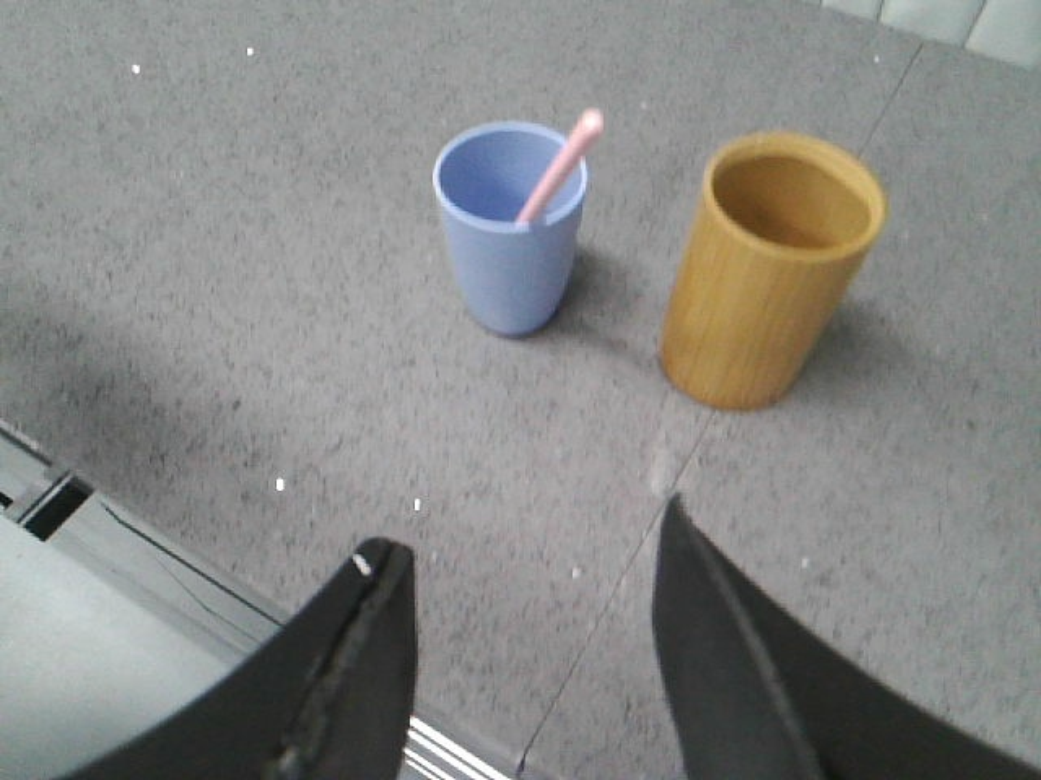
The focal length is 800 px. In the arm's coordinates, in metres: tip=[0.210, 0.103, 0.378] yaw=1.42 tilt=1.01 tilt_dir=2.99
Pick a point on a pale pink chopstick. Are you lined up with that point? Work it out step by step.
Pale pink chopstick: pixel (588, 130)
Going straight down, the gripper lands: below the picture
Error right in the picture: about 0.022 m
Error up in the picture: about 0.193 m
Picture right, in the arm's axes = (cos(yaw), sin(yaw)) = (cos(1.42), sin(1.42)) = (0.150, 0.989)
Picture up, in the arm's axes = (-sin(yaw), cos(yaw)) = (-0.989, 0.150)
Move = error right * picture right + error up * picture up = 0.022 * (0.150, 0.989) + 0.193 * (-0.989, 0.150) = (-0.188, 0.051) m
New position = tip + move = (0.210, 0.103) + (-0.188, 0.051) = (0.022, 0.154) m
Distance to move = sqrt((-0.188)^2 + 0.051^2) = 0.195 m
Lined up (within 0.02 m)? 0.195 >= 0.02, so no
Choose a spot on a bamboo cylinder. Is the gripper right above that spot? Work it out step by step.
Bamboo cylinder: pixel (789, 218)
Going straight down, the gripper lands: below the picture
Error right in the picture: about 0.136 m
Error up in the picture: about 0.269 m
Picture right, in the arm's axes = (cos(yaw), sin(yaw)) = (cos(1.42), sin(1.42)) = (0.150, 0.989)
Picture up, in the arm's axes = (-sin(yaw), cos(yaw)) = (-0.989, 0.150)
Move = error right * picture right + error up * picture up = 0.136 * (0.150, 0.989) + 0.269 * (-0.989, 0.150) = (-0.246, 0.175) m
New position = tip + move = (0.210, 0.103) + (-0.246, 0.175) = (-0.036, 0.278) m
Distance to move = sqrt((-0.246)^2 + 0.175^2) = 0.302 m
Lined up (within 0.02 m)? 0.302 >= 0.02, so no
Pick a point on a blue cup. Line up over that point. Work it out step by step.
Blue cup: pixel (511, 267)
Going straight down, the gripper lands: below the picture
Error right in the picture: about -0.008 m
Error up in the picture: about 0.245 m
Picture right, in the arm's axes = (cos(yaw), sin(yaw)) = (cos(1.42), sin(1.42)) = (0.150, 0.989)
Picture up, in the arm's axes = (-sin(yaw), cos(yaw)) = (-0.989, 0.150)
Move = error right * picture right + error up * picture up = -0.008 * (0.150, 0.989) + 0.245 * (-0.989, 0.150) = (-0.244, 0.029) m
New position = tip + move = (0.210, 0.103) + (-0.244, 0.029) = (-0.034, 0.132) m
Distance to move = sqrt((-0.244)^2 + 0.029^2) = 0.246 m
Lined up already (within 0.02 m)? 0.246 >= 0.02, so no
